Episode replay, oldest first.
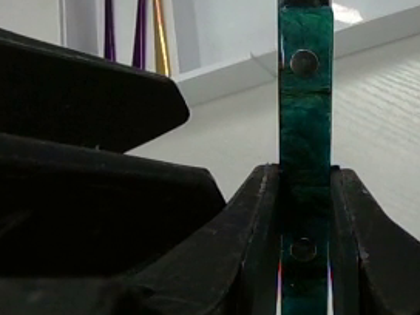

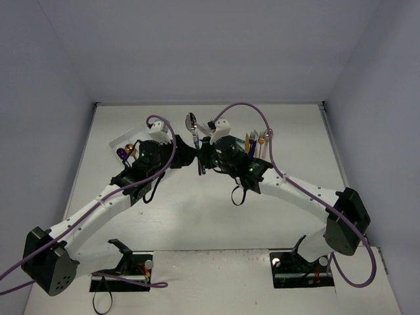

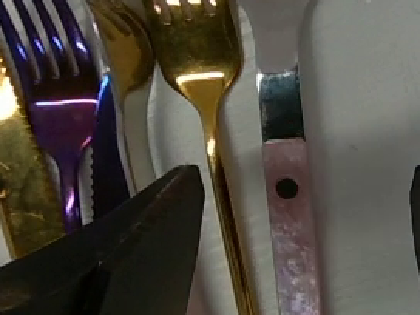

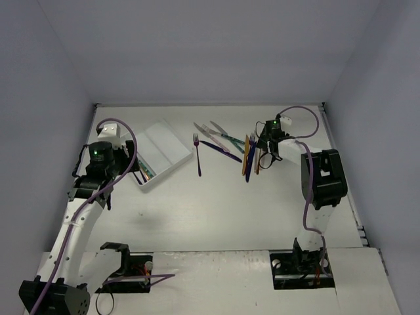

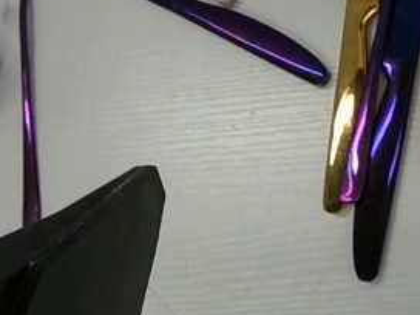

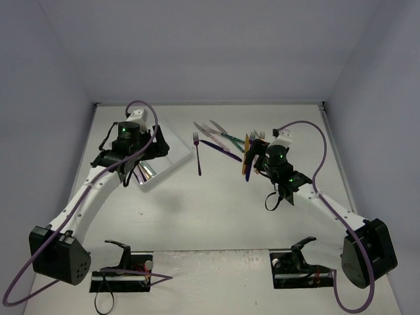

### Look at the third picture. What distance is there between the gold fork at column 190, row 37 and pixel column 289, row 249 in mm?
around 62 mm

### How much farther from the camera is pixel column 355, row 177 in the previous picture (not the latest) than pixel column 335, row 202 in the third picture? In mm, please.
115 mm

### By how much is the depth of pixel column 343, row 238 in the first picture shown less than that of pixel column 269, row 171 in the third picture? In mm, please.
63 mm

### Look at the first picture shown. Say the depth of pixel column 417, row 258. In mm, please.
around 86 mm

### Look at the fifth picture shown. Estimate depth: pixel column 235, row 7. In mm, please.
around 325 mm

